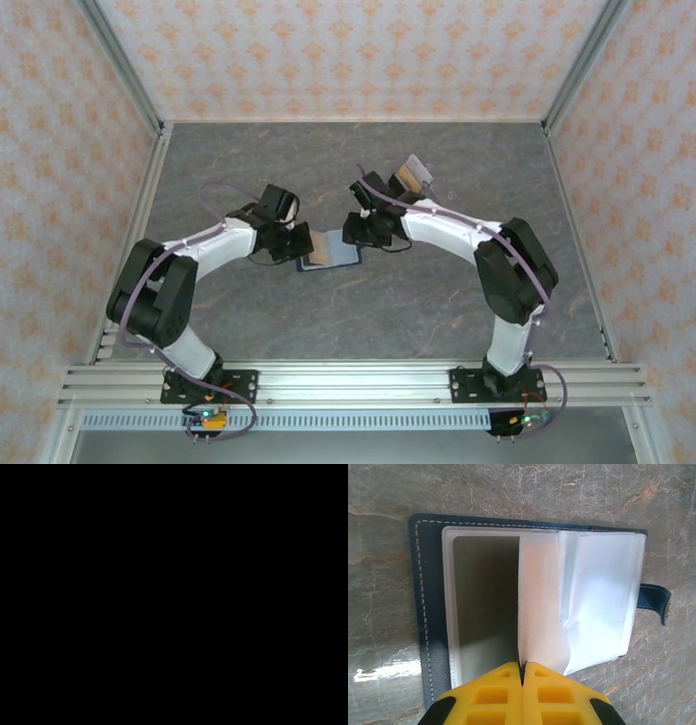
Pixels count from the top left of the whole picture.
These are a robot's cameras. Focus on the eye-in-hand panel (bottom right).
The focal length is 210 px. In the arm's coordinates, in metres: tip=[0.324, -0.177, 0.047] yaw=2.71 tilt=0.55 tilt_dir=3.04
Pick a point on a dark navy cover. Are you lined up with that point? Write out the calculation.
Dark navy cover: pixel (430, 605)
Where the gripper would land: (494, 644)
Gap right in the picture ≈ -0.029 m
Gap up in the picture ≈ 0.027 m
Picture right, in the arm's axes = (cos(yaw), sin(yaw)) = (cos(2.71), sin(2.71)) = (-0.908, 0.418)
Picture up, in the arm's axes = (-sin(yaw), cos(yaw)) = (-0.418, -0.908)
Move = gap right · picture right + gap up · picture up = -0.029 · (-0.908, 0.418) + 0.027 · (-0.418, -0.908) = (0.015, -0.037) m
New position = tip + move = (0.324, -0.177) + (0.015, -0.037) = (0.339, -0.214) m
Length of the move = √(0.015² + (-0.037)²) = 0.040 m
Lined up (within 0.02 m)? 0.040 ≥ 0.02, so no
